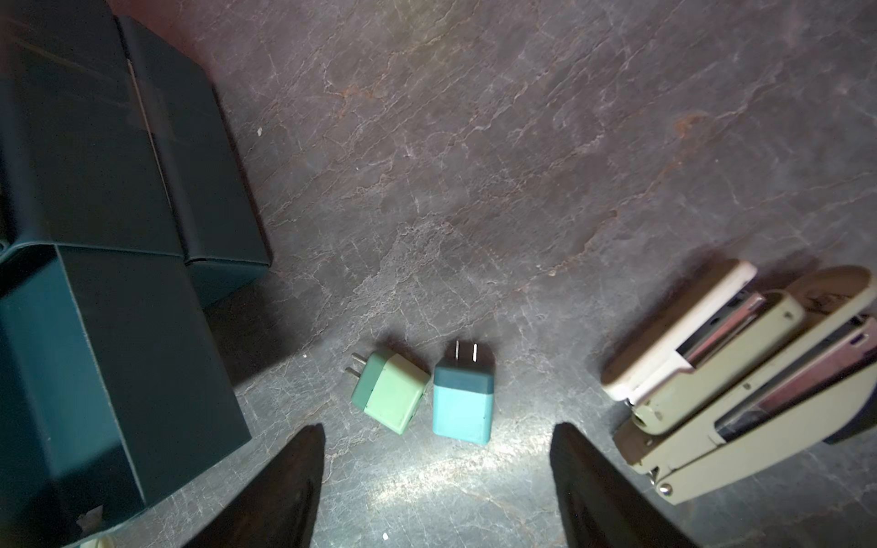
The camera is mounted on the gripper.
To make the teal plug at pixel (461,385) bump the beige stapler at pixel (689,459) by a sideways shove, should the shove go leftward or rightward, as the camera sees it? rightward
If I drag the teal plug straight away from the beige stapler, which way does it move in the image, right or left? left
